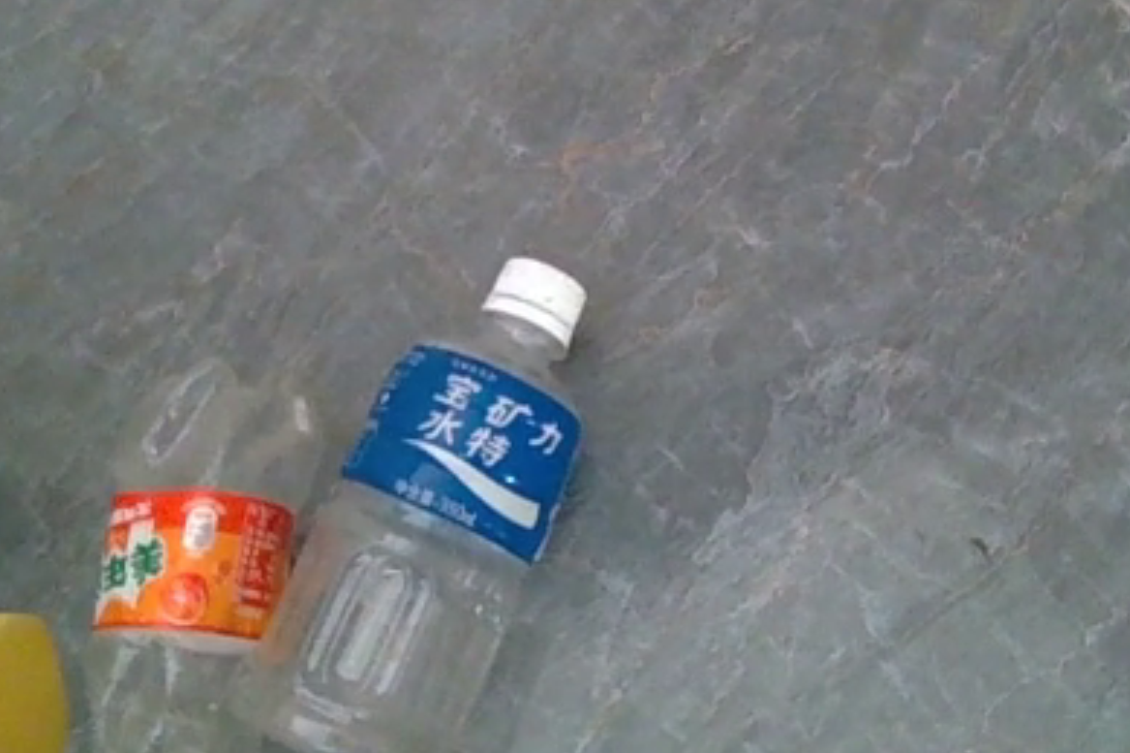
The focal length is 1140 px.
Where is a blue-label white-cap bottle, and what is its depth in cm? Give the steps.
Pixel: (425, 545)
Endpoints: (342, 470), (538, 557)
Span in pixels = √((538 − 342)² + (557 − 470)²) = 214 px
Physical span ≈ 6.4 cm
Distance = focal length × physical span ÷ span in pixels = 1140 × 6.4 ÷ 214 = 34.1 cm
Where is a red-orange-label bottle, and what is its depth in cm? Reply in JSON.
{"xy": [198, 617], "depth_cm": 33.1}
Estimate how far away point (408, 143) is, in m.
0.463
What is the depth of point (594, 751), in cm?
34.2
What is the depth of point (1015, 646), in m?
0.333
